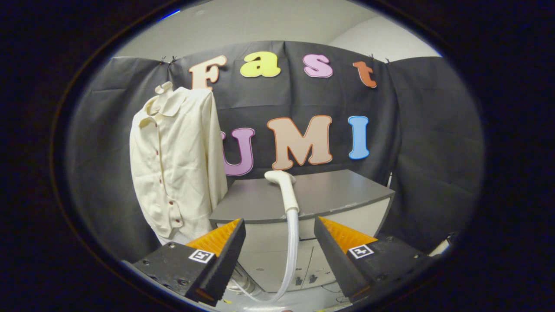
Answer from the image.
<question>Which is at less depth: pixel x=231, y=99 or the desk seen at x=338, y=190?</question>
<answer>desk seen at x=338, y=190</answer>
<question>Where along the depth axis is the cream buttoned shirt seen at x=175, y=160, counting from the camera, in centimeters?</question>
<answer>31.5</answer>
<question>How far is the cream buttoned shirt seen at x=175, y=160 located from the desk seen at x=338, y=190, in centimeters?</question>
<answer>51.0</answer>
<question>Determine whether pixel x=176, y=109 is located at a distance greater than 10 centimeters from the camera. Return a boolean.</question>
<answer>true</answer>
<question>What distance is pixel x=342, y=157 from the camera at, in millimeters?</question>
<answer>738</answer>
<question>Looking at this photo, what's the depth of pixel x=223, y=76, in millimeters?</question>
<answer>617</answer>
